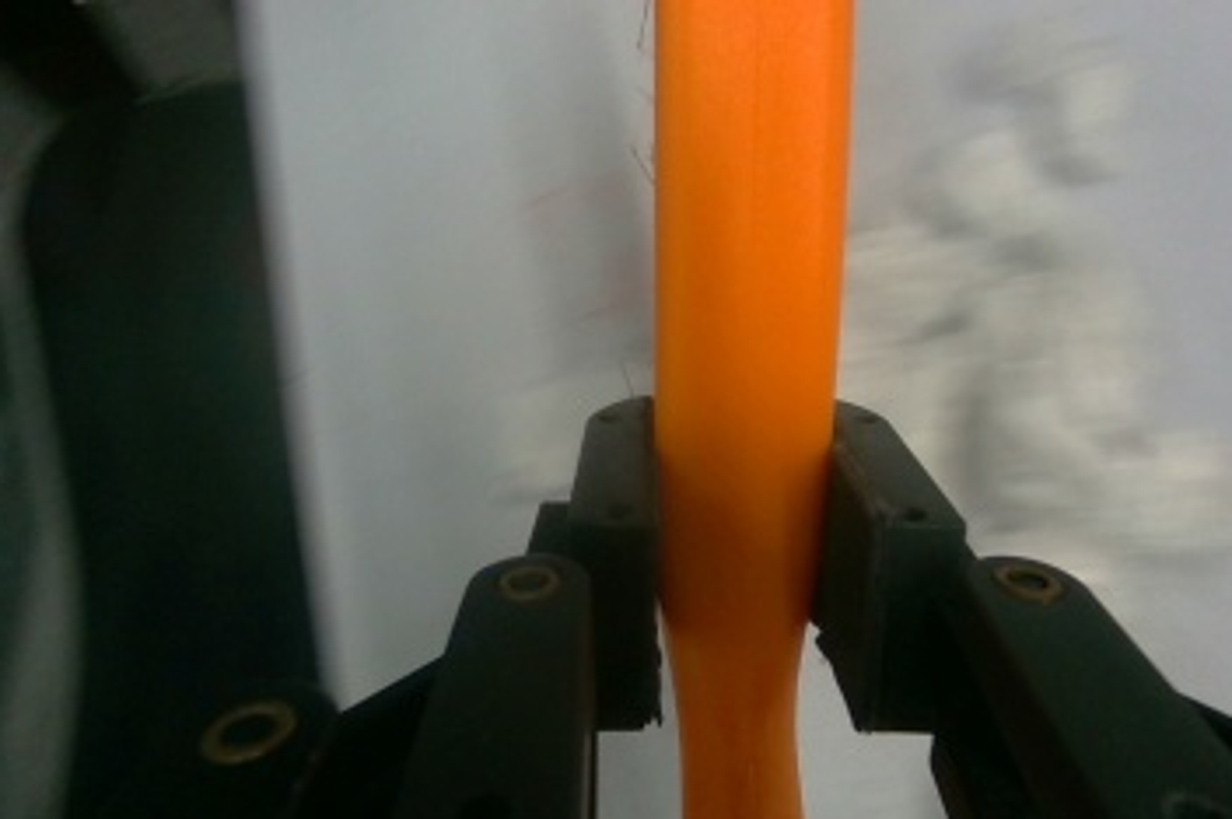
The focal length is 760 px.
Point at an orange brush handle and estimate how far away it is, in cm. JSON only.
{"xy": [750, 54], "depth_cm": 7.8}
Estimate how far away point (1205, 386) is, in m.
0.204
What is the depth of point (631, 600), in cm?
7.7
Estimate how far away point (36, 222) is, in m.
0.252
